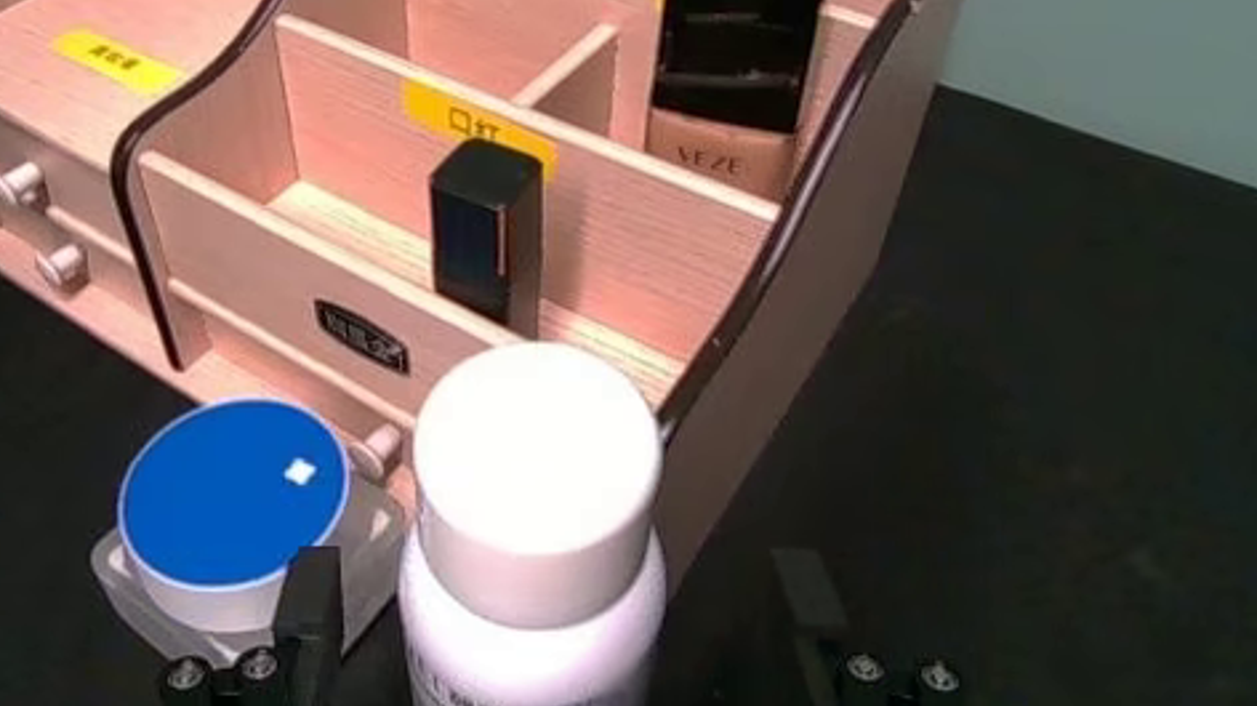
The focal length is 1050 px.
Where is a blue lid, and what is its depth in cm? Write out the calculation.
Position in the image: (235, 486)
Edges: (121, 494), (344, 494)
Apparent span = 344 - 121 = 223 px
Real span ≈ 5.3 cm
Distance from the camera = focal length × real span / apparent span = 1050 × 5.3 / 223 = 25.0 cm
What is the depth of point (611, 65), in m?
0.316
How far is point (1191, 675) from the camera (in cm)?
26.4
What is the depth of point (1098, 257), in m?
0.377
